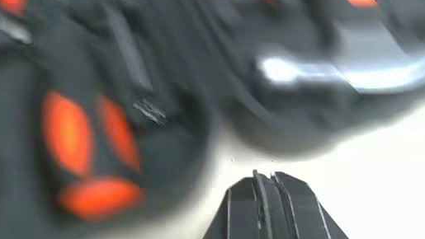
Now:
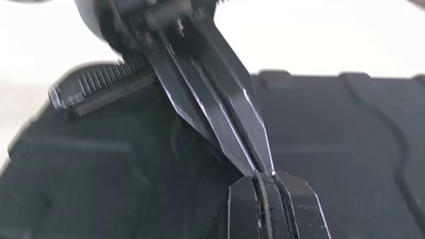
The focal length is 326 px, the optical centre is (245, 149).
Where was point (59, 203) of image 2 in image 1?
out of view
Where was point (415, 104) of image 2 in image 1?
out of view
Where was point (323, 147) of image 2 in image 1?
out of view
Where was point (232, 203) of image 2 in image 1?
on the gripper
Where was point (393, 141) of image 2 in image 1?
out of view
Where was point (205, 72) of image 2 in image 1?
out of view
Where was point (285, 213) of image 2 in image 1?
on the gripper
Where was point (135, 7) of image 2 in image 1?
out of view
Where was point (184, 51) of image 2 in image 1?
out of view
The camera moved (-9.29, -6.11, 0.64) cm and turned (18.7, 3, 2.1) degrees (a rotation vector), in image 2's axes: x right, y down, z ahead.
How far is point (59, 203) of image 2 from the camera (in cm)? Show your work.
Same point in image 1: out of view, so can't triangulate
Estimated depth ~ 11.1 cm
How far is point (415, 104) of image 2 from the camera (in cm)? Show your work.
Same point in image 1: out of view, so can't triangulate
Estimated depth ~ 17.3 cm
